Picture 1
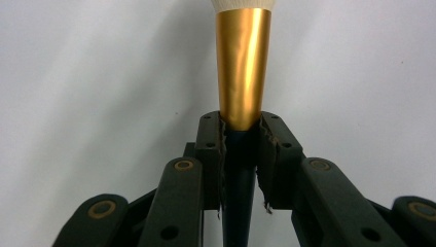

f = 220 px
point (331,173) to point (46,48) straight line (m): 0.18
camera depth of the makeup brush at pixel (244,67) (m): 0.08
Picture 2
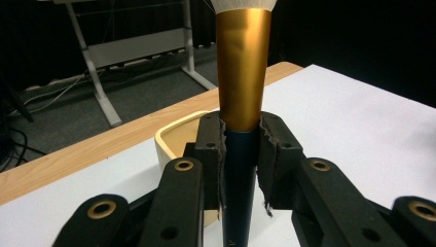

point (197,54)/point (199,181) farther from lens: point (197,54)
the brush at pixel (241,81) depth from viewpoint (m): 0.08
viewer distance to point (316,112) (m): 0.47
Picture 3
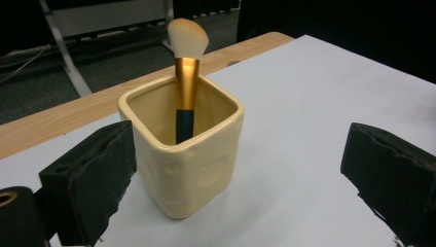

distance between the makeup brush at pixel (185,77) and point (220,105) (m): 0.04
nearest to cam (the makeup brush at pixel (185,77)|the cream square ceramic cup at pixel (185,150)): cream square ceramic cup
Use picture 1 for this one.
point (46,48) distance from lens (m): 0.14
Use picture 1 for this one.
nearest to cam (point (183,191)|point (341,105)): point (183,191)
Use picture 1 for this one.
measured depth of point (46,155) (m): 0.15
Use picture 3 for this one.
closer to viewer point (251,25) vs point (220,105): point (220,105)
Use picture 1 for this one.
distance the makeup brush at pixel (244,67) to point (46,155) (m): 0.15
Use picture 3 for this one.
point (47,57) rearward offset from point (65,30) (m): 0.29
